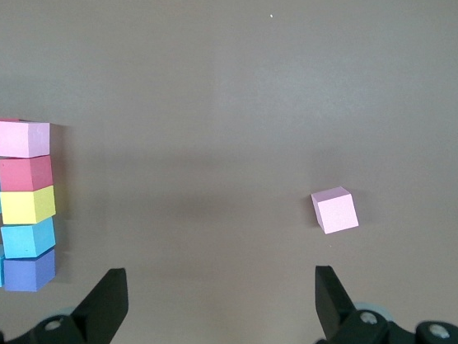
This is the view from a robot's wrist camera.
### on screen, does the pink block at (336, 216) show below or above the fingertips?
Above.

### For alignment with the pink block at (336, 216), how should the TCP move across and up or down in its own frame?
Right by 0.179 metres, down by 0.091 metres.

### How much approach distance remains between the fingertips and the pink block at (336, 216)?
~0.386 metres.

